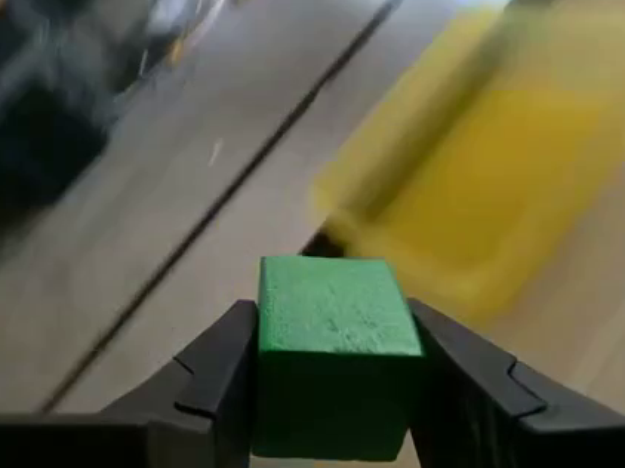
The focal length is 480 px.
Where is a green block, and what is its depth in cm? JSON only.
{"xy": [341, 354], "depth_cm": 8.0}
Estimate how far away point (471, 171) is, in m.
0.330
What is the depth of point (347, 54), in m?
1.994
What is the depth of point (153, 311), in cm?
176.5
